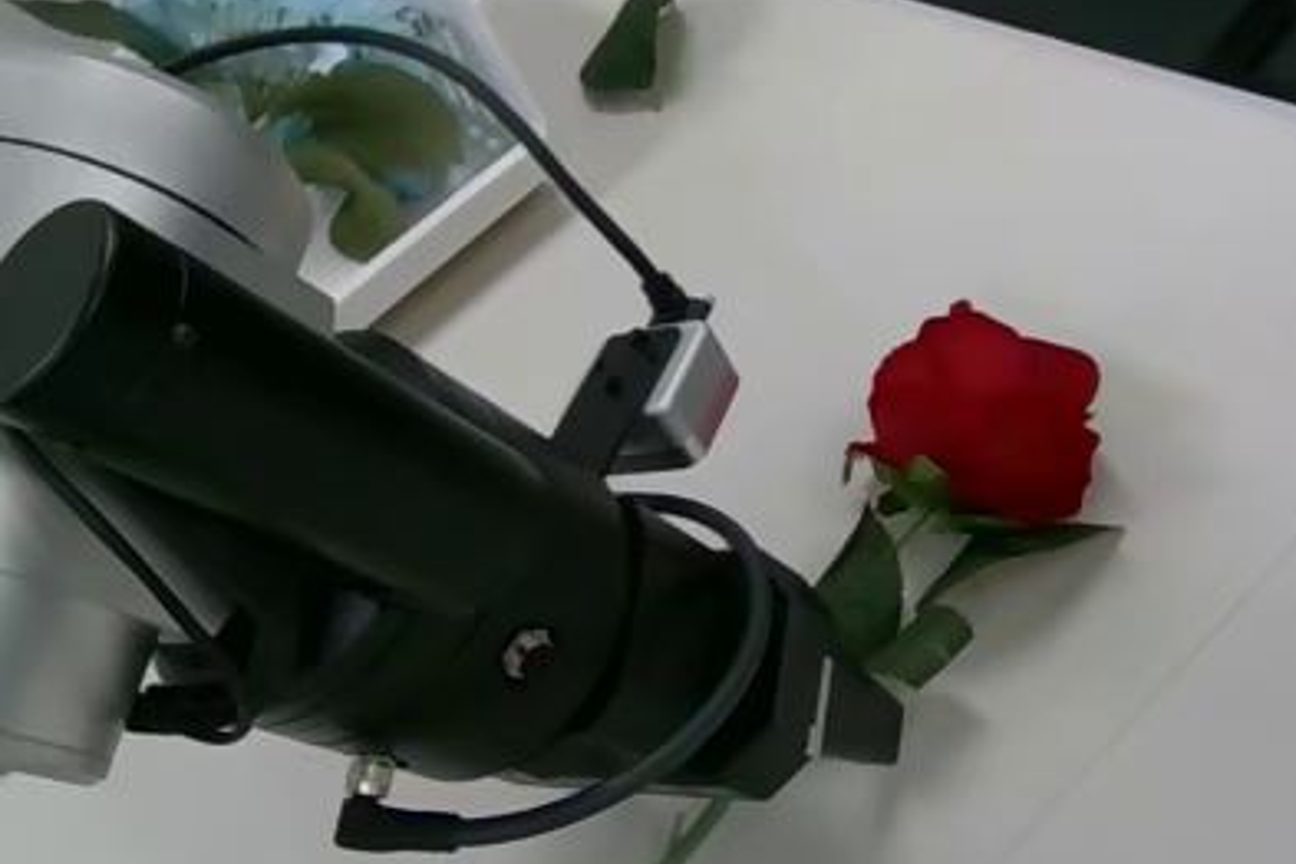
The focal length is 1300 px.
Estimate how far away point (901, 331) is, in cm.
53.1
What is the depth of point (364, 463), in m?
0.237
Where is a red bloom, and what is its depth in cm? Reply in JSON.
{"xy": [1004, 423], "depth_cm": 40.6}
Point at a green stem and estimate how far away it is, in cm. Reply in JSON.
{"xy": [684, 845], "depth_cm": 41.4}
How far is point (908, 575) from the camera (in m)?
0.451
